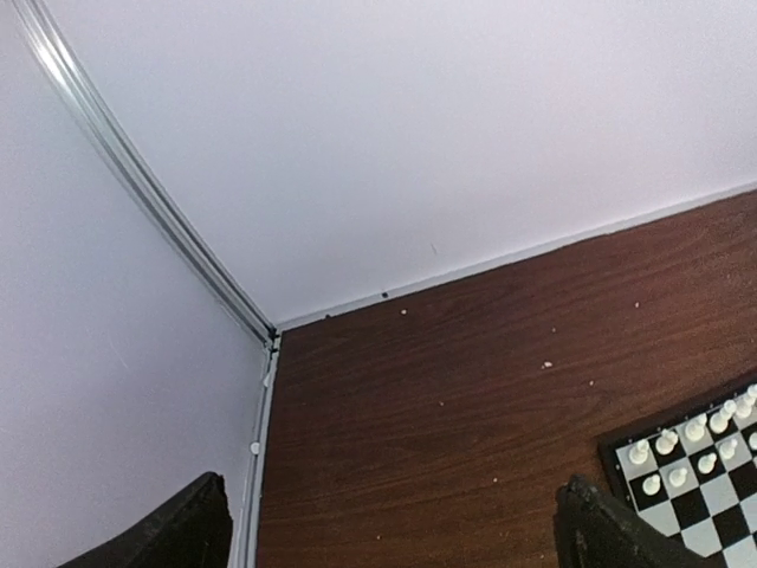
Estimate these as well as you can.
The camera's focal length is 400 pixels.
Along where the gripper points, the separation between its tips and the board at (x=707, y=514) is 73 mm.
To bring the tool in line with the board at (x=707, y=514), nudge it right.
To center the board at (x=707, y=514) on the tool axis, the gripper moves 272 mm right and 180 mm down.
